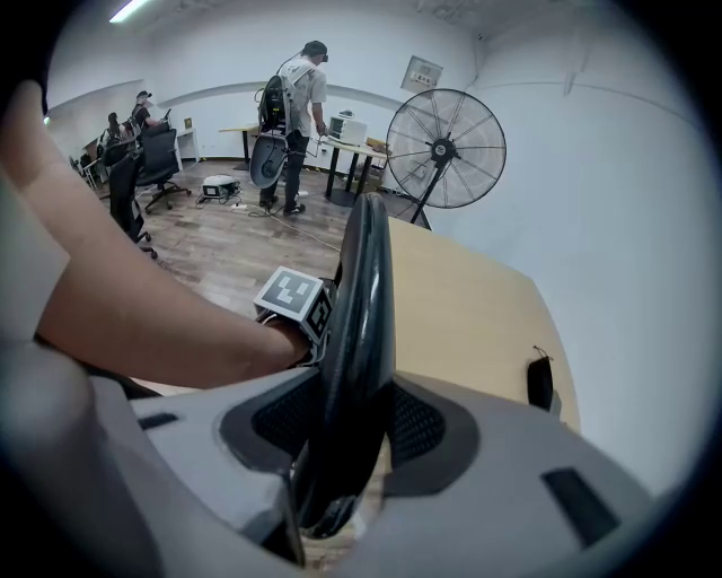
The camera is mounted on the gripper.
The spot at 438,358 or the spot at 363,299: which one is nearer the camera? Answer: The spot at 363,299
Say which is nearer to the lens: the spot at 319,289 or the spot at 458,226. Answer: The spot at 319,289
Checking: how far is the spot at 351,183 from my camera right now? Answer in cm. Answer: 242 cm
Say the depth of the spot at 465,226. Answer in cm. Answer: 157 cm
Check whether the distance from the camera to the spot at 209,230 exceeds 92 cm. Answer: Yes
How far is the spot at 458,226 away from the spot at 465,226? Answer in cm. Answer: 13 cm
